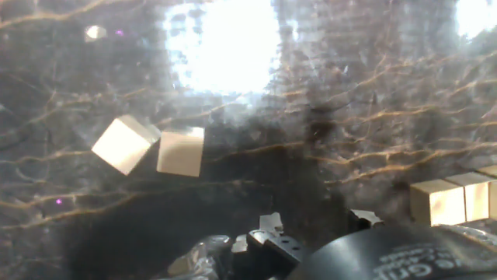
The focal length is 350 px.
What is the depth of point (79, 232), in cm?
28.1
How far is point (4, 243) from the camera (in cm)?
27.4
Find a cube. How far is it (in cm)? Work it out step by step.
Location: (128, 138)
Endpoints: (109, 162), (140, 124)
Apparent size = √((140 - 109)² + (162 - 124)²) = 49 px
Physical size ≈ 3.6 cm
Distance = focal length × physical size / apparent size = 350 × 3.6 / 49 = 25.7 cm
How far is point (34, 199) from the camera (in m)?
0.273
